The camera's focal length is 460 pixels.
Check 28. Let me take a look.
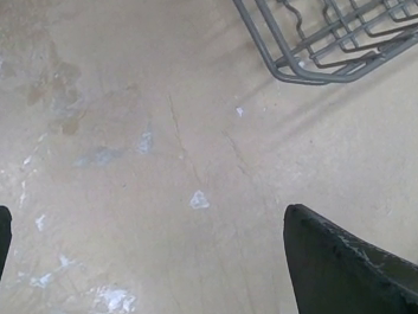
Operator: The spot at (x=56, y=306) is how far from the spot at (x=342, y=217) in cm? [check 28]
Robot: 26.8
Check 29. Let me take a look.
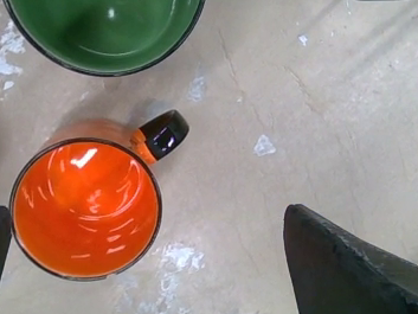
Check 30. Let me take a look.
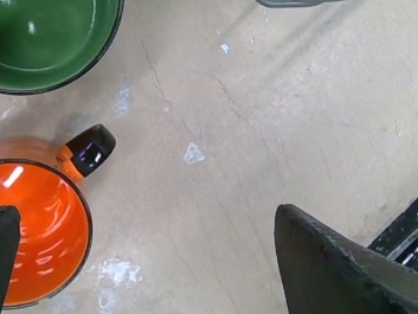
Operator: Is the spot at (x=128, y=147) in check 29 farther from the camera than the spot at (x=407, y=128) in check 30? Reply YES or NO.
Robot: NO
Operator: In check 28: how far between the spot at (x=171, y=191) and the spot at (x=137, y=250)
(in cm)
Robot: 5.8
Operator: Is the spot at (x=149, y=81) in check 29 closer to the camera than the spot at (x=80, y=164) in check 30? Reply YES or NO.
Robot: NO
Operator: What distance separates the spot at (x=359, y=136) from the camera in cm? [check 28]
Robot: 43.8
